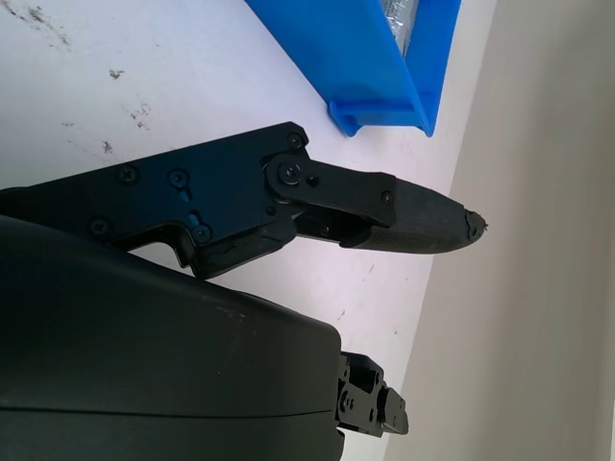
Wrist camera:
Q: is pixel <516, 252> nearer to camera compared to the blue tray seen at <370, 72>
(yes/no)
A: no
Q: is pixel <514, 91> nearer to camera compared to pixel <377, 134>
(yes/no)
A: no
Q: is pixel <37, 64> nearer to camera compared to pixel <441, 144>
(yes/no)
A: yes
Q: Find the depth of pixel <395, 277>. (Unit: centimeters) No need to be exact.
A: 34 centimetres
